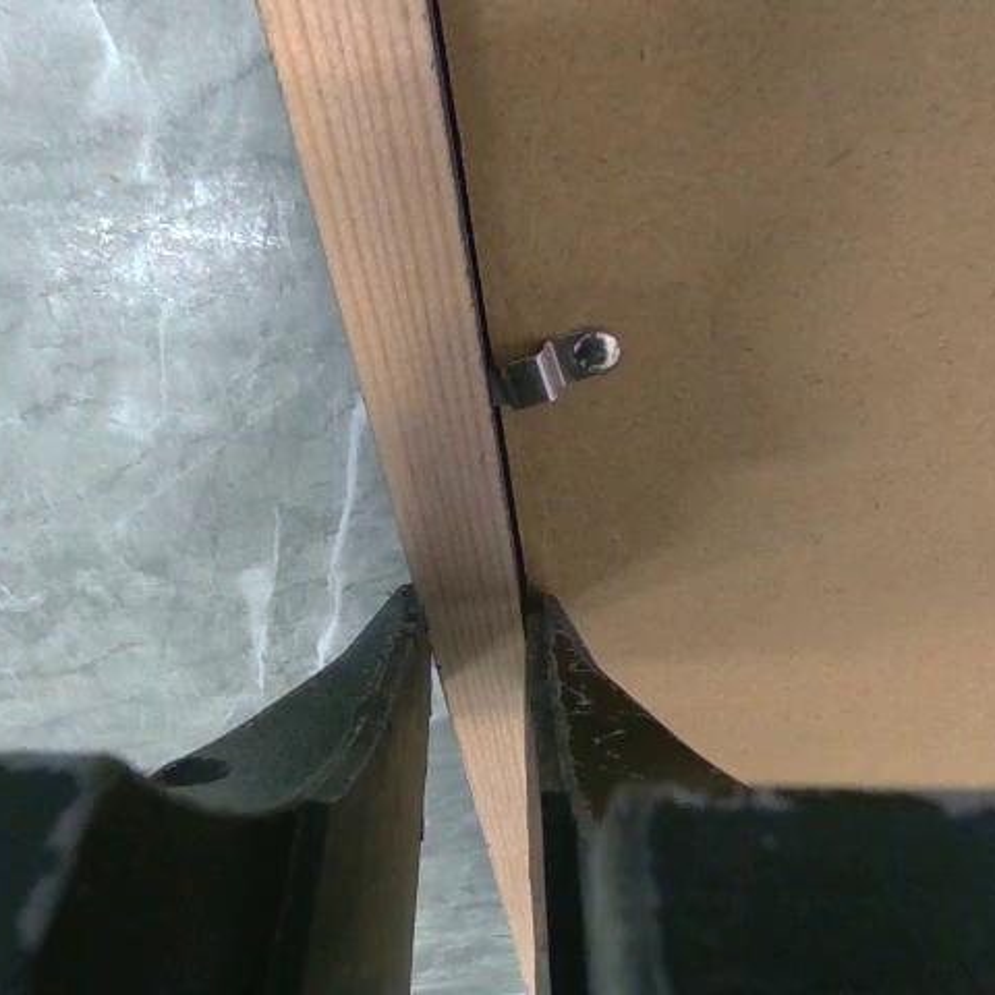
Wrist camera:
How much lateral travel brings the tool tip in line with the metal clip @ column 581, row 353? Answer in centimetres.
right by 1.4
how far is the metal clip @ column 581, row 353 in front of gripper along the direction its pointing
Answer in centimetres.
1.2
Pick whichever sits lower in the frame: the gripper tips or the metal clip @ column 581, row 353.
the gripper tips
